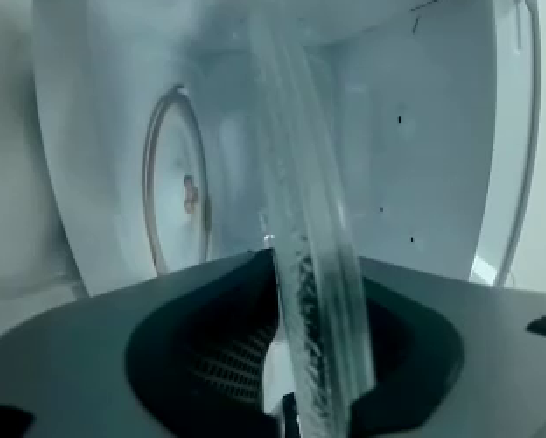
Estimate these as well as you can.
depth reading for point [490, 114]: 4 inches
point [88, 240] to point [412, 286] straight line: 5 inches
direct distance point [459, 197]–point [88, 97]: 8 inches
point [489, 23] → point [102, 34] length: 7 inches
